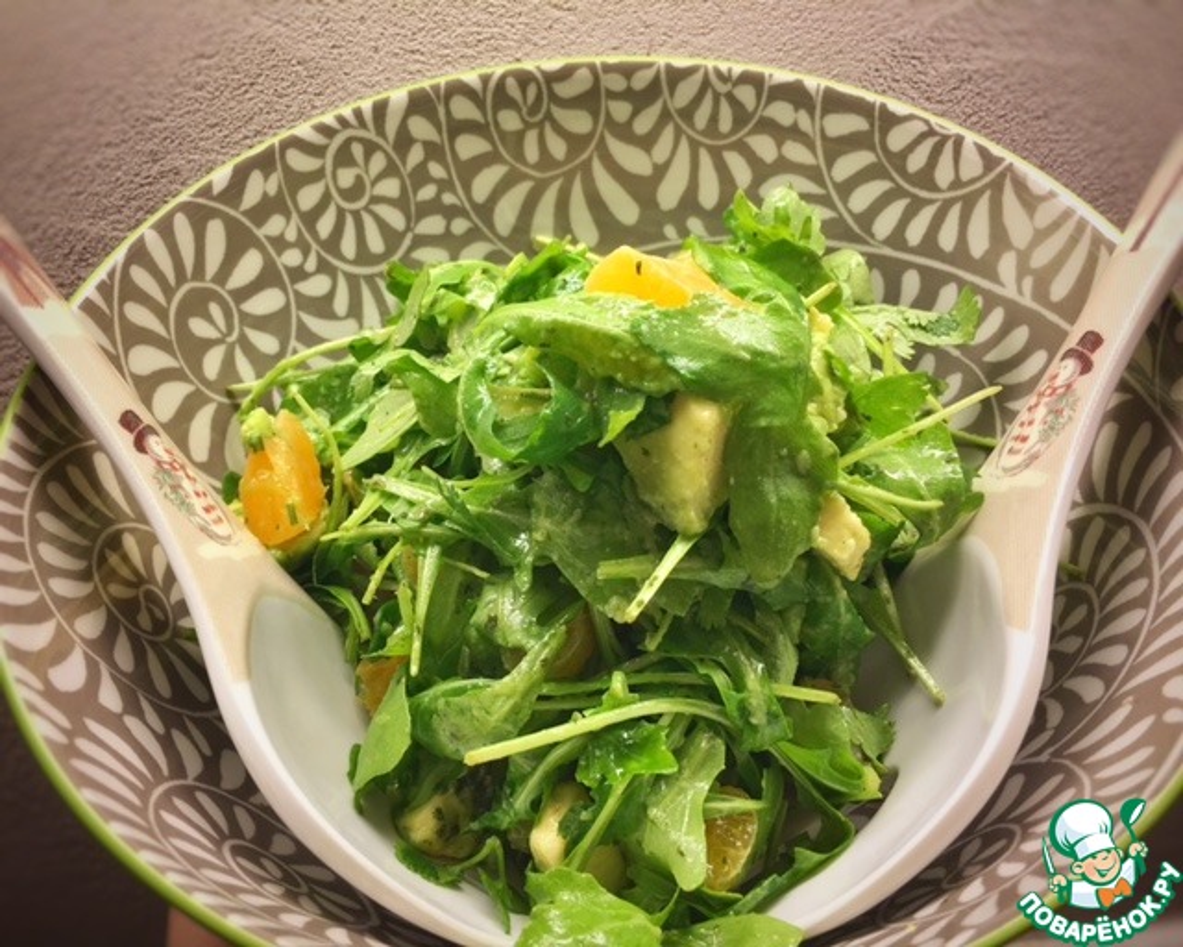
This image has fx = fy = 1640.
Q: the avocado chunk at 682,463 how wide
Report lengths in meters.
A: 0.019 meters.
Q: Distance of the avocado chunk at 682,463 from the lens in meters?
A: 0.294 meters.
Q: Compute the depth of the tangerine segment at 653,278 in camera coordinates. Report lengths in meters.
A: 0.312 meters.
